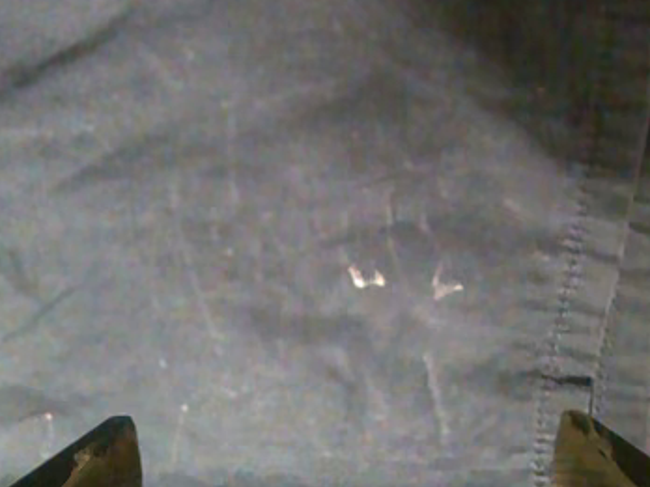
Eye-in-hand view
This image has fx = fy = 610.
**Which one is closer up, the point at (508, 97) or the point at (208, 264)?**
The point at (508, 97)

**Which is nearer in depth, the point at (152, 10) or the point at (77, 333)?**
The point at (152, 10)

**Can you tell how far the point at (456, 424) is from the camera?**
About 17.1 cm

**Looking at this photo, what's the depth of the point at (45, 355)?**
About 18.8 cm

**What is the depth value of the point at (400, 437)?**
About 17.5 cm

